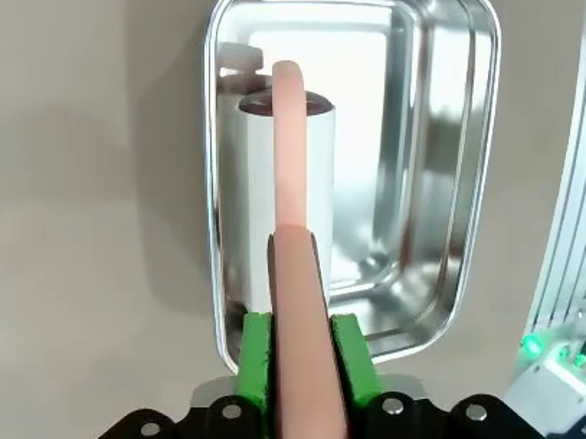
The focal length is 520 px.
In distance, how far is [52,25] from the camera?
199 mm

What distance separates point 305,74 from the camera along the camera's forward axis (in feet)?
0.793

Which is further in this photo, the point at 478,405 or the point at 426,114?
the point at 426,114

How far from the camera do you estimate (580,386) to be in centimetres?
56.7

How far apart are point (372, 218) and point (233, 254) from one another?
0.301ft

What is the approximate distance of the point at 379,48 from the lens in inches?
9.74

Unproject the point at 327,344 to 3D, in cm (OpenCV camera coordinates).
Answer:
(0.9, 3.3, 13.3)

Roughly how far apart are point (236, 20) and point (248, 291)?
0.121m

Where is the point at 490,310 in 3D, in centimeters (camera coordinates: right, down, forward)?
(14.1, 6.5, 35.2)

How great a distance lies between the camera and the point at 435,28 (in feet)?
0.772

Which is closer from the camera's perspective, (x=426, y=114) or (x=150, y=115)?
(x=150, y=115)

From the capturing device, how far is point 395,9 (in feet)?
0.776

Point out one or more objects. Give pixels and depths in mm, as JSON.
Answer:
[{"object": "salmon-pink handle", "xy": [297, 285], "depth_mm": 154}]

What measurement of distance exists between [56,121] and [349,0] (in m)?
0.145

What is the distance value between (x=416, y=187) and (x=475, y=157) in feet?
0.163

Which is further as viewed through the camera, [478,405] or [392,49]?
[392,49]

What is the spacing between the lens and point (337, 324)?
14.2 cm

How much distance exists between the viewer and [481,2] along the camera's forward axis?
0.192m
